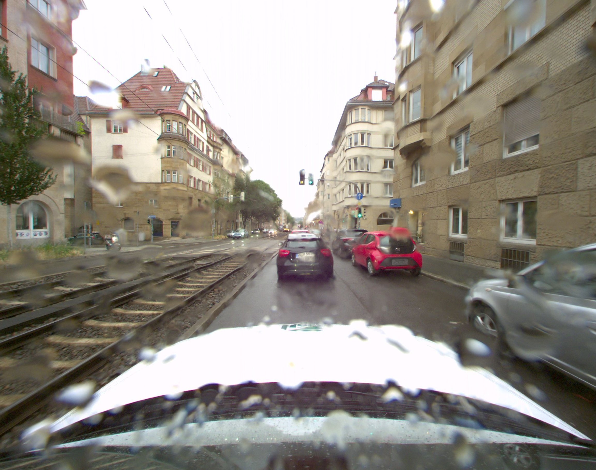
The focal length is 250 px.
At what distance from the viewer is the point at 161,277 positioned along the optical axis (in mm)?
8093

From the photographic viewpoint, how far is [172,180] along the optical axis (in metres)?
33.0

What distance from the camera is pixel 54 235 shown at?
655 inches

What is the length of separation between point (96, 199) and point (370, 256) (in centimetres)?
3889

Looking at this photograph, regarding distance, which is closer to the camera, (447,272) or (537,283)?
(537,283)

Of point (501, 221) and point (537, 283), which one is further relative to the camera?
point (501, 221)

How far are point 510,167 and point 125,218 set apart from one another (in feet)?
129

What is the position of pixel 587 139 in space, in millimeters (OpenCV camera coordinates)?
(6816, -2235, 5856)

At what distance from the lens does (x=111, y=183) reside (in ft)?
109

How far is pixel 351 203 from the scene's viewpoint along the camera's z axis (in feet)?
109

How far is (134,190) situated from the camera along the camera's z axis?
33.3 m

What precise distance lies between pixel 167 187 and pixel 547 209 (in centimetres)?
3567

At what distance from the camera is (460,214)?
1081cm

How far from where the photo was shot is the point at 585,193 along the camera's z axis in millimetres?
5920

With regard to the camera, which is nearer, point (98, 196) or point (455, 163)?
point (455, 163)

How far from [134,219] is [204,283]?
105ft

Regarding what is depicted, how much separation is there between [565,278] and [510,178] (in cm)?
668

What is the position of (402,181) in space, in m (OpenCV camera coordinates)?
(6.91, -3.55, 16.67)

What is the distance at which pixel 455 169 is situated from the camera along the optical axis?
11.4 m

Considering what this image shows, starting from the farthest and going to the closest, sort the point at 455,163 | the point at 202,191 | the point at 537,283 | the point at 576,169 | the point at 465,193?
the point at 202,191 > the point at 455,163 > the point at 465,193 > the point at 576,169 > the point at 537,283

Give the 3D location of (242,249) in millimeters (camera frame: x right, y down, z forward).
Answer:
(-4124, 1038, 18608)

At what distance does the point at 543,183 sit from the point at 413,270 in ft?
13.7

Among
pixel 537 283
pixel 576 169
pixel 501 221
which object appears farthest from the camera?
pixel 501 221
